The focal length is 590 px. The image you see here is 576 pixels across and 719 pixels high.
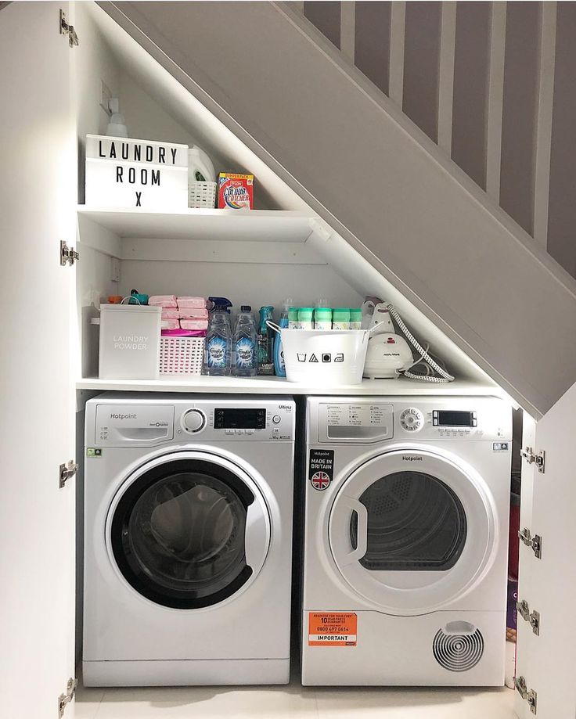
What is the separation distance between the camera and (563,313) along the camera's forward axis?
97 cm

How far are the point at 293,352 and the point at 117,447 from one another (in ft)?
2.23

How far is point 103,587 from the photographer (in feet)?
6.49

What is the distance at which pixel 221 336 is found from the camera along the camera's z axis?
2379 millimetres

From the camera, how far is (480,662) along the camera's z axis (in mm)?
2035

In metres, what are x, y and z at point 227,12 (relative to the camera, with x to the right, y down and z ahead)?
(-0.09, -0.52, 0.89)

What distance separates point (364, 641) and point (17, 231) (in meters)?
1.67

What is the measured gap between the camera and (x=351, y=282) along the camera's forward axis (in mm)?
2604

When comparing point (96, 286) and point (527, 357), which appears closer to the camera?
point (527, 357)

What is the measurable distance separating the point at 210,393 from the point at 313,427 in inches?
15.6

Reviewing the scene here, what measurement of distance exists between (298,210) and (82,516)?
1.31 m

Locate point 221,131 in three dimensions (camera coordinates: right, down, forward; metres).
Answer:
(-0.22, -0.75, 1.96)

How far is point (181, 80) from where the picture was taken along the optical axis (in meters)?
0.94

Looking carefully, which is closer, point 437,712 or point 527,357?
point 527,357

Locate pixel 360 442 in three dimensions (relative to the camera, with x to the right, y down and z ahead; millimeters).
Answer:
(243, 279, 1994)

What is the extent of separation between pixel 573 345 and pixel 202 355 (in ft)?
5.25

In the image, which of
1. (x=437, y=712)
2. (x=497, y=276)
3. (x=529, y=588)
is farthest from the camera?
(x=437, y=712)

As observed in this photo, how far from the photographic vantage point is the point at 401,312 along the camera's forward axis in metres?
2.34

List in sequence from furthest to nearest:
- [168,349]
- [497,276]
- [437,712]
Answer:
[168,349], [437,712], [497,276]

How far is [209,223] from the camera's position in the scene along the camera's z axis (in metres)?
2.15

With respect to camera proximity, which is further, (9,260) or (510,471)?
(510,471)

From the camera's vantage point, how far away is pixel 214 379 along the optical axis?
7.22ft

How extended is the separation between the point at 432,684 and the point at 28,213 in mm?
1930
